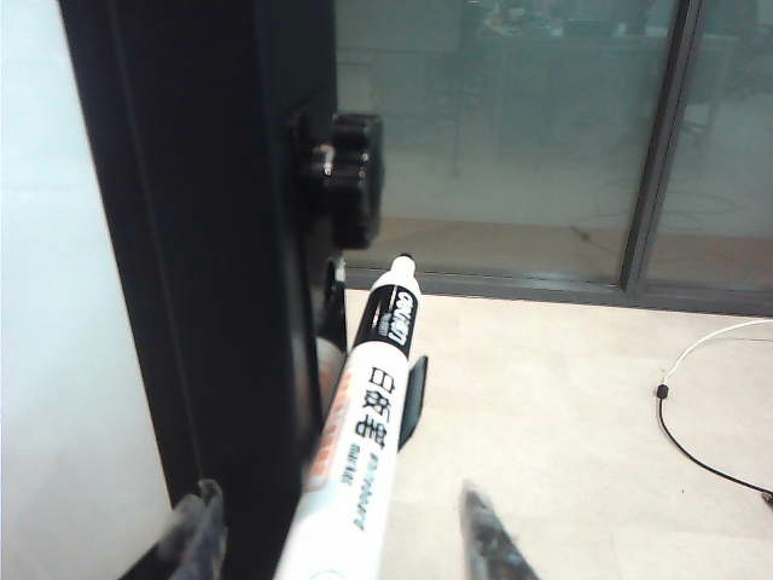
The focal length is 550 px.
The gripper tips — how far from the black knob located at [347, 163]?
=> About 2.3 inches.
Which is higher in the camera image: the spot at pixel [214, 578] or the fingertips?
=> The fingertips.
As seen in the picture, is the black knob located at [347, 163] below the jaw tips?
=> No.
